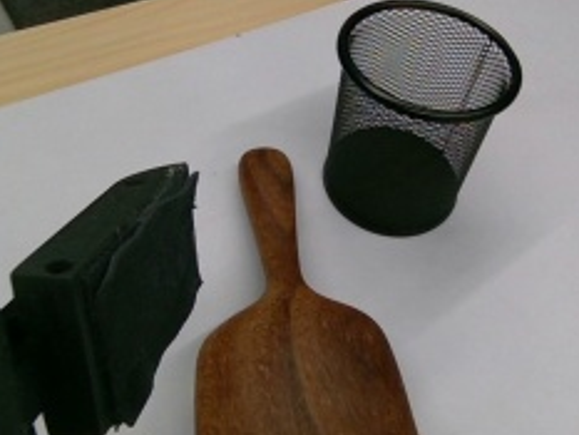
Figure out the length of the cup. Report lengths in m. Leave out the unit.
0.126

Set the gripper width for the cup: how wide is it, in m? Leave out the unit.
0.076

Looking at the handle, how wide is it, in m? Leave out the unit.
0.021

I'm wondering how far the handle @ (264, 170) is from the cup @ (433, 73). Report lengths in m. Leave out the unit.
0.112

